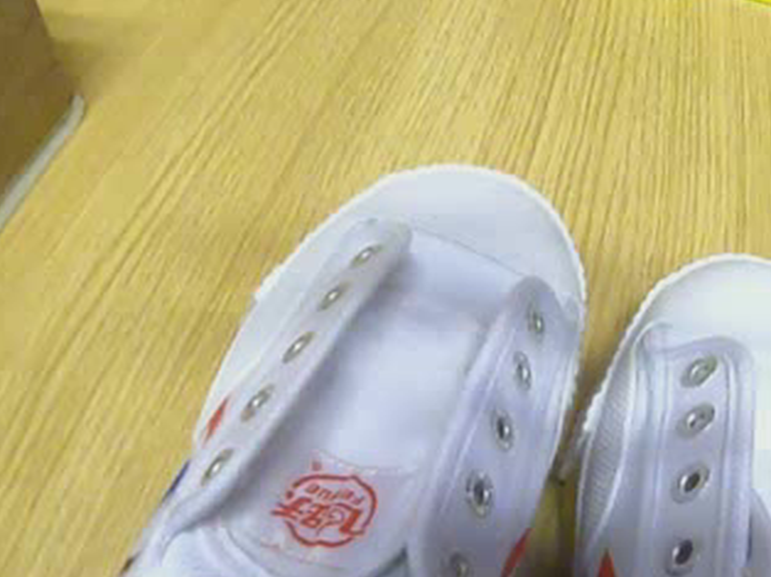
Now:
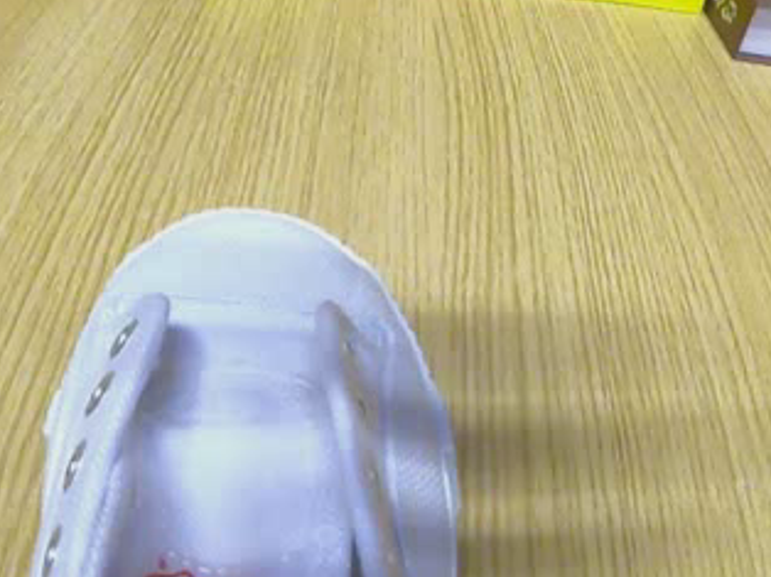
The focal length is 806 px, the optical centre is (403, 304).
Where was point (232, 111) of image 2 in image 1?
[663, 118]
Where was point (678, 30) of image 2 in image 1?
out of view
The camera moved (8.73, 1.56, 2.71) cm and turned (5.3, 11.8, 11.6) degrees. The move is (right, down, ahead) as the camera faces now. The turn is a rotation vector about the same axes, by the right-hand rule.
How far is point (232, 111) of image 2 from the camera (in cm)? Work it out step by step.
Match in image 1: (663, 118)
Lens distortion: too large to triangulate
Depth ≈ 29.0 cm
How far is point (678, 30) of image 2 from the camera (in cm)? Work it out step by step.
Match in image 1: out of view, so can't triangulate
Depth ≈ 35.7 cm
